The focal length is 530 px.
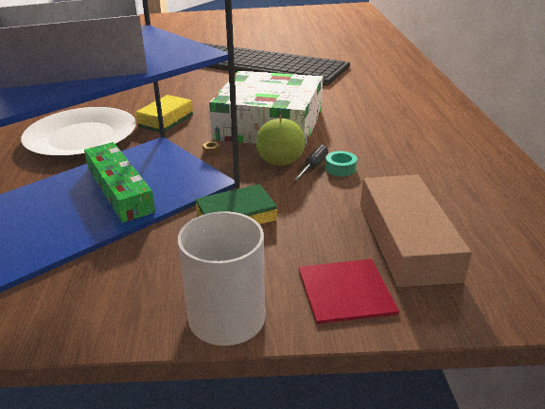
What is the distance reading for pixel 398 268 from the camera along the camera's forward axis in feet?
1.970

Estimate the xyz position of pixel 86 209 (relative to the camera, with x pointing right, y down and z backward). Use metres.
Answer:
(-0.263, 0.007, -0.731)

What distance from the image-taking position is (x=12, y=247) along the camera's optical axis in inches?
25.90

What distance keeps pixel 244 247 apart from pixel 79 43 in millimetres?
301

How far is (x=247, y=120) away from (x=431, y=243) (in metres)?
0.407

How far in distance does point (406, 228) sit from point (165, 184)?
0.360 metres

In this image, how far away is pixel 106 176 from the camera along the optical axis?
73.6cm

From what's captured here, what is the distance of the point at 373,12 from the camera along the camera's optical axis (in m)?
1.649

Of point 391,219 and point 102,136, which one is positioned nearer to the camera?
point 391,219

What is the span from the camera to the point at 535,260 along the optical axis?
0.649 metres

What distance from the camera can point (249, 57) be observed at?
1260 mm

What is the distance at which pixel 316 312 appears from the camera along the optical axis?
1.865 ft

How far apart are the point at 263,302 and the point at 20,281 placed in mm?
299

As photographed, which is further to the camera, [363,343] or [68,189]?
[68,189]

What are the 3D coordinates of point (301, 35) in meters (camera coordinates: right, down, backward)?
(0.078, -0.465, -1.463)

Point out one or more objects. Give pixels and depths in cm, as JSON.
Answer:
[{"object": "bin", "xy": [62, 42], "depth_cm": 58.5}, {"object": "box", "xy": [413, 232], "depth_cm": 62.2}, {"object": "plate", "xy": [78, 131], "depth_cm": 95.9}, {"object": "screwdriver", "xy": [314, 159], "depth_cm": 82.8}]

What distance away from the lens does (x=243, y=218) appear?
1.771ft
